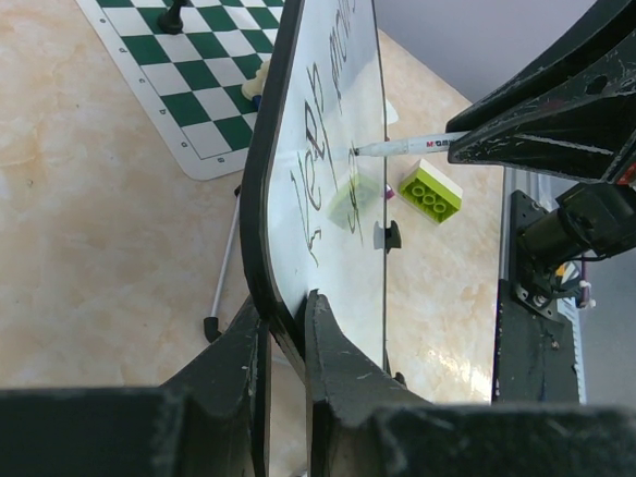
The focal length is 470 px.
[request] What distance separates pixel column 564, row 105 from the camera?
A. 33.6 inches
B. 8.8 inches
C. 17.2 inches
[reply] B
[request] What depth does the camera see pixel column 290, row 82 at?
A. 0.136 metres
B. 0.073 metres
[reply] A
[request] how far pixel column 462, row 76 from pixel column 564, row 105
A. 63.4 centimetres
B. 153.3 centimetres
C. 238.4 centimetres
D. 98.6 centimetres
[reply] A
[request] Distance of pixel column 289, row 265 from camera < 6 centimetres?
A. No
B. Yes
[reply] A
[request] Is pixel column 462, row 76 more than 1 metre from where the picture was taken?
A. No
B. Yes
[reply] A
